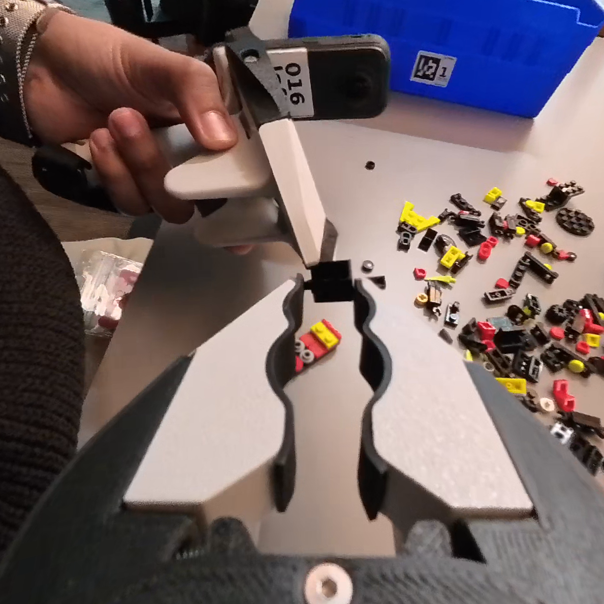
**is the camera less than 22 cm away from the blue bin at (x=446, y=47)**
no

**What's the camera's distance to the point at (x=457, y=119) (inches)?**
16.4 in

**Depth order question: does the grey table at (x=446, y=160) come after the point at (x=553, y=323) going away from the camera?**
yes

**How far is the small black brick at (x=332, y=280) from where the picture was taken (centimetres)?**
15.0 cm

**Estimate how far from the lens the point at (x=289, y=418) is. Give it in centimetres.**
7.8 cm

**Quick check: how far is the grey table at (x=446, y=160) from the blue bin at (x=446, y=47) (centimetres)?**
12.4 cm

